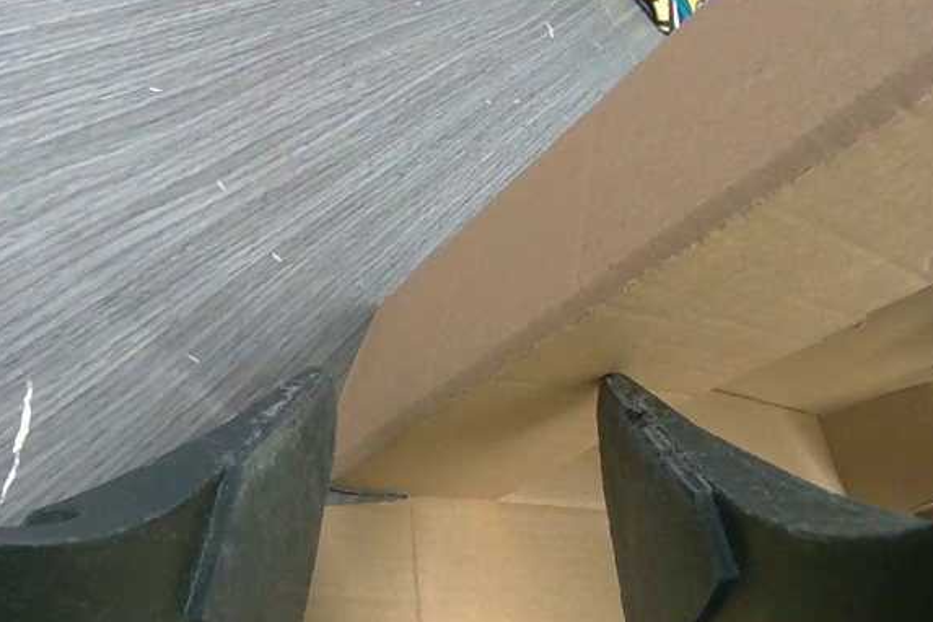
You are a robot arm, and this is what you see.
Suppose the cardboard seen at 904,140 moved straight down the image without any sideways drift. Would it end up in the right half of the frame?
Options: no | yes
Answer: yes
Does the right half of the photo contain less or more of the box seen at 832,235 than the left half?
Options: less | more
Answer: more
